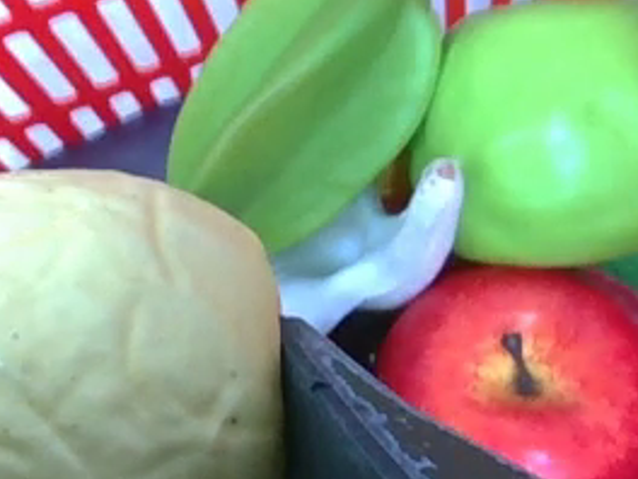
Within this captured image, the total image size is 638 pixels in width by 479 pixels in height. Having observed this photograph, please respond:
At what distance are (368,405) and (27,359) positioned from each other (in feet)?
0.120

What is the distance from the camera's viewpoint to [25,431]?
11.0 centimetres

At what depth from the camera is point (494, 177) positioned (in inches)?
10.97

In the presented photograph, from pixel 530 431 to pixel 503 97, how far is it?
0.084m

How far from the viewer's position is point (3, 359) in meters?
0.111

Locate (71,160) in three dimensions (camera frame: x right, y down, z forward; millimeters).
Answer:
(-83, -26, 342)

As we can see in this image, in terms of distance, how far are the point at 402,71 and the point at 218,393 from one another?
0.575 ft

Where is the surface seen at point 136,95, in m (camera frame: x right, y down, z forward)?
(-0.060, -0.047, 0.337)

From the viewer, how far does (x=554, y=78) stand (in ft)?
0.899

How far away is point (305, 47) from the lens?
0.274 metres

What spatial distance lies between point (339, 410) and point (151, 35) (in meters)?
0.217

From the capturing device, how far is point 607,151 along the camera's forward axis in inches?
10.72

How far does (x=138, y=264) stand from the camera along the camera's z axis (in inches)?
4.79

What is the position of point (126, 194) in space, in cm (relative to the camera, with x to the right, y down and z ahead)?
(-2.4, -0.6, 13.0)

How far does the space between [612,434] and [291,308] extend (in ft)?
0.284

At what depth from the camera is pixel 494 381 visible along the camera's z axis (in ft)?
0.939

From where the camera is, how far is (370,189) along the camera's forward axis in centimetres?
30.7
